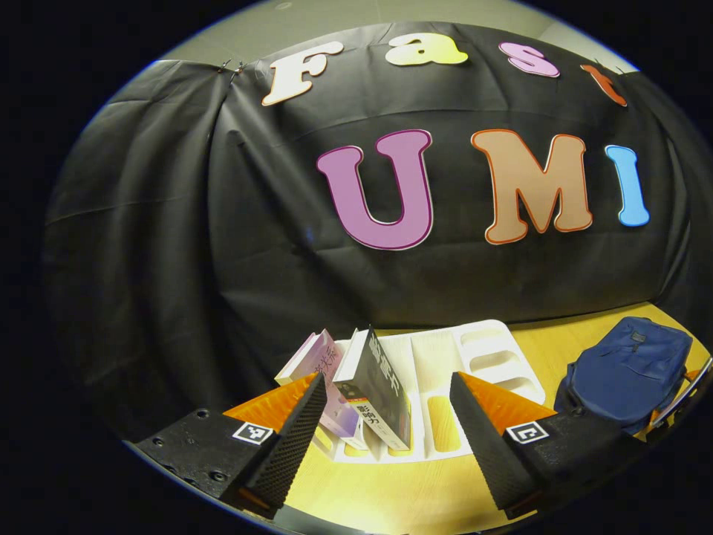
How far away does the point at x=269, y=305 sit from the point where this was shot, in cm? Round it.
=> ~69 centimeters.
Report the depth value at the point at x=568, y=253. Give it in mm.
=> ~420 millimeters.
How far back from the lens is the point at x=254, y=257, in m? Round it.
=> ~0.64 meters.
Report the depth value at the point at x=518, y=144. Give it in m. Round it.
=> ~0.36 meters.
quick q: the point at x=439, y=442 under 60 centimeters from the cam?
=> Yes.
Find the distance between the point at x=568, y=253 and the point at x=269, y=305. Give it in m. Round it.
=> ~0.85 meters.
